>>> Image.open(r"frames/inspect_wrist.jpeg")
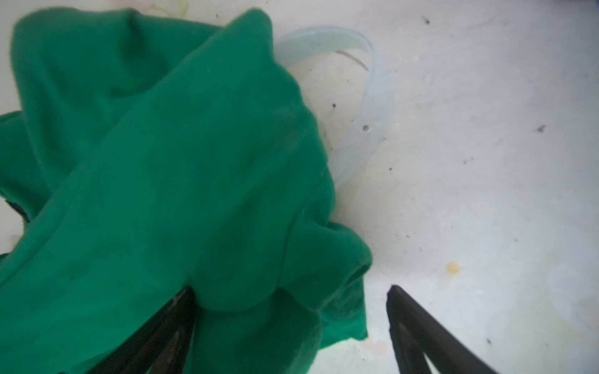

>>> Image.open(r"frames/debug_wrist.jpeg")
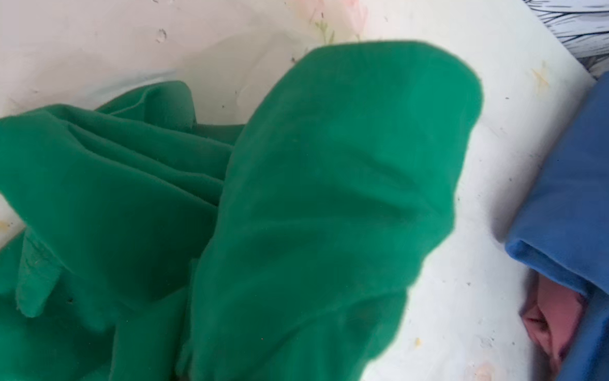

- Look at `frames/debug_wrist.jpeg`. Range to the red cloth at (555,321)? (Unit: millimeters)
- About 361 millimeters
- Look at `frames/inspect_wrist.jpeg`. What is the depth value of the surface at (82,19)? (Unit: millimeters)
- About 108 millimeters
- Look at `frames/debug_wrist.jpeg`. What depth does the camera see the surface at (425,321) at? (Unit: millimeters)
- About 306 millimeters
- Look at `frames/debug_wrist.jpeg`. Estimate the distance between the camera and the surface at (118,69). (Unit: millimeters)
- About 164 millimeters
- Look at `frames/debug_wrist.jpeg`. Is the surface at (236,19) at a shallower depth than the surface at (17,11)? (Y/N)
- N
